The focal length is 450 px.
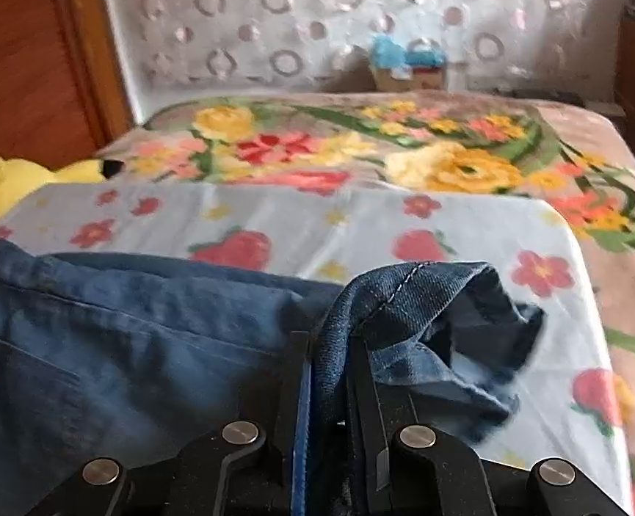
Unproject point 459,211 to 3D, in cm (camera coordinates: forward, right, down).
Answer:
(41.3, 13.5, -4.4)

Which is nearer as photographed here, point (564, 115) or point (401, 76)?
point (564, 115)

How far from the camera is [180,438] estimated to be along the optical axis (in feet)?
0.780

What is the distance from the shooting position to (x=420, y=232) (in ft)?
1.306

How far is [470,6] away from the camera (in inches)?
65.46

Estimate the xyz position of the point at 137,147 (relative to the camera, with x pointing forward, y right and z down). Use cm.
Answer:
(117.6, -50.8, -30.6)

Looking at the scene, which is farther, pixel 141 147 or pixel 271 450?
pixel 141 147

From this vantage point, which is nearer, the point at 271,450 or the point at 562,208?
the point at 271,450

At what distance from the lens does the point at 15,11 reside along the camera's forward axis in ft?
2.817

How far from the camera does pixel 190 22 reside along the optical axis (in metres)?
1.918

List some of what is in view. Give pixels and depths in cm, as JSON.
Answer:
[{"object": "floral blanket", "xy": [411, 154], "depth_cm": 108.3}, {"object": "jeans", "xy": [117, 352], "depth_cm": 28.7}]

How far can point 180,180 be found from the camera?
108.8cm

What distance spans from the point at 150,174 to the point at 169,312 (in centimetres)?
86.7

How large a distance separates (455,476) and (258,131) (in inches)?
50.99

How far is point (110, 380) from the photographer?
27.0cm

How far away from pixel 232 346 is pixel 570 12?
2.035 meters

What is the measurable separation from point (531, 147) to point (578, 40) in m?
1.061

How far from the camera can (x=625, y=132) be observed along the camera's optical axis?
163.5cm
